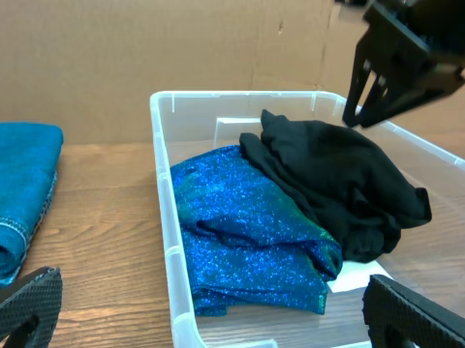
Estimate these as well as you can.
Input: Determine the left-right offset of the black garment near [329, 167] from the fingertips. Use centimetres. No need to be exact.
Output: 13 centimetres right.
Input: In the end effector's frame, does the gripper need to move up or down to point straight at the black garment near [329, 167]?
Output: Down.
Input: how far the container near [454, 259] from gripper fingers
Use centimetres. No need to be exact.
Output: ~32 centimetres.
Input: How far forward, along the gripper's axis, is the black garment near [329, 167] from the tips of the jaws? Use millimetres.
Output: ~239 millimetres.
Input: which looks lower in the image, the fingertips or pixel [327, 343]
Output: Pixel [327, 343].
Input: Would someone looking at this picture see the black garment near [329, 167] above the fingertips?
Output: Yes.
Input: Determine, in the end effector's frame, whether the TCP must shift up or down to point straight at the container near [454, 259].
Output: Down.
